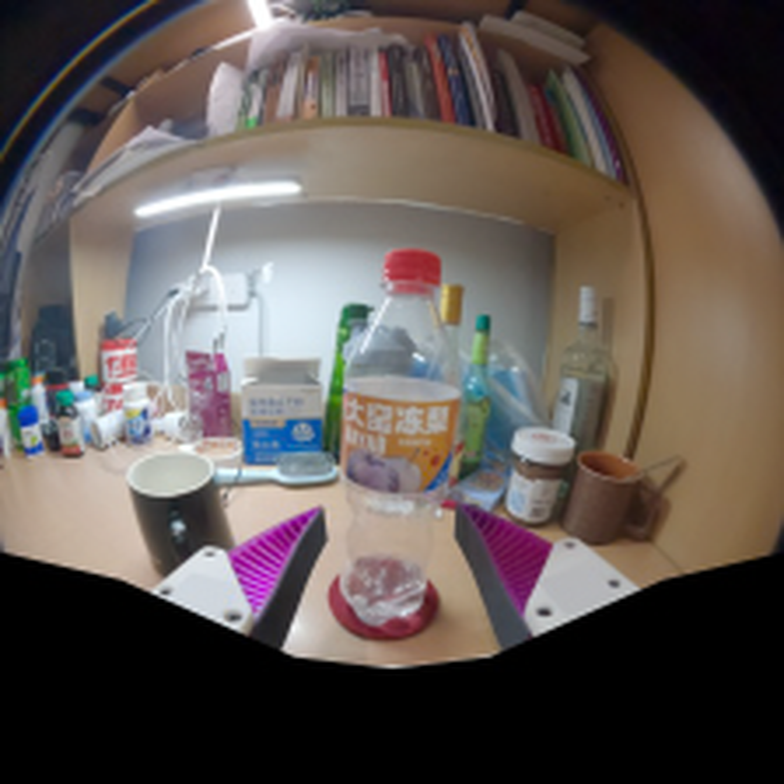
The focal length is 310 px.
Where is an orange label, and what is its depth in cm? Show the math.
Location: (386, 446)
Opposite edges: (344, 440), (449, 448)
Size in the image = √((449 - 344)² + (448 - 440)²) = 105 px
Physical size ≈ 5.2 cm
Depth = focal length · physical size / size in the image = 310 · 5.2 / 105 = 15.4 cm
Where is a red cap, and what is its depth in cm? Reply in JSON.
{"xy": [414, 264], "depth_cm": 14.8}
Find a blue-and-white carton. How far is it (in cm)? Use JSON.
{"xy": [281, 397], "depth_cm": 43.9}
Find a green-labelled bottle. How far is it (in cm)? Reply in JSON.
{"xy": [474, 386], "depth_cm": 41.1}
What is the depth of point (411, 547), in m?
0.159
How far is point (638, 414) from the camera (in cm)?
32.4
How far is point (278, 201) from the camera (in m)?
0.473
